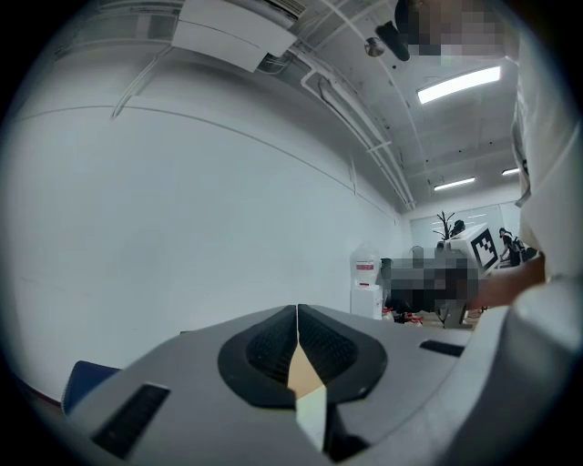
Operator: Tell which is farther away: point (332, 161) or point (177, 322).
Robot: point (332, 161)
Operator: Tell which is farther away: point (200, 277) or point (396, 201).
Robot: point (396, 201)
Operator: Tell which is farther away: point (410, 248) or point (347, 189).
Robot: point (410, 248)
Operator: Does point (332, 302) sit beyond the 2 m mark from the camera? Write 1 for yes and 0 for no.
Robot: 0
